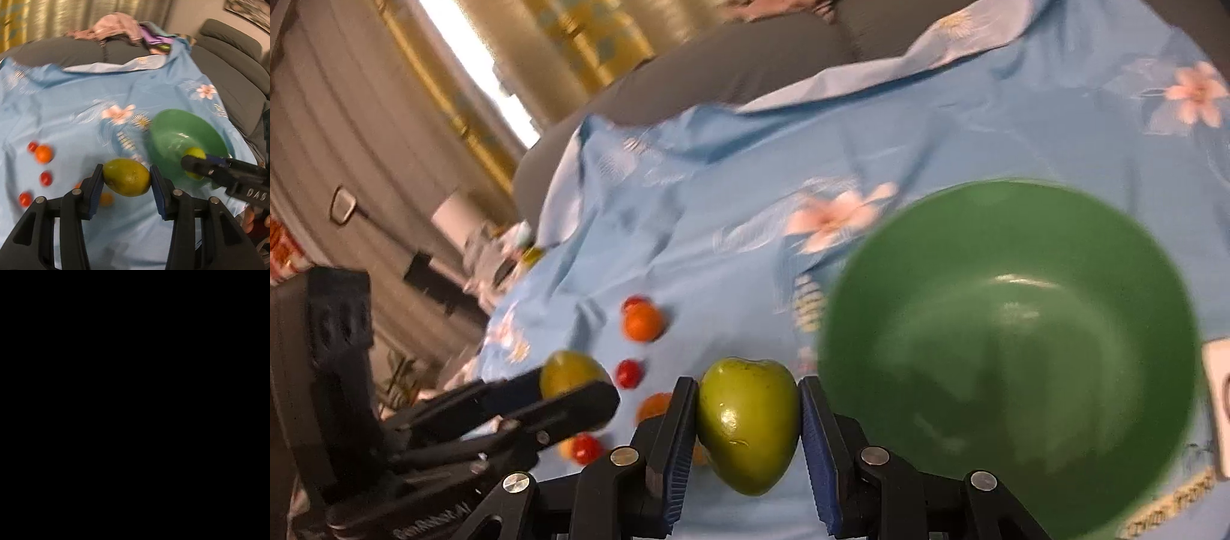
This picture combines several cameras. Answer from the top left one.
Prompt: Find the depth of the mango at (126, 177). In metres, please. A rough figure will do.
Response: 0.10 m

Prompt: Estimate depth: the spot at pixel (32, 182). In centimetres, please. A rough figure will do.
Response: 18 cm

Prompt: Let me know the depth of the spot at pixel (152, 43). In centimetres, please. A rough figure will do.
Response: 55 cm

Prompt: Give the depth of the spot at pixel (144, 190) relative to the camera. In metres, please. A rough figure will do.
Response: 0.10 m

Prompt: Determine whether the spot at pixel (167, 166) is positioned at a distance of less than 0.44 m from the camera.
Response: Yes

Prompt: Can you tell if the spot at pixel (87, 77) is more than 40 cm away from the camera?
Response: Yes

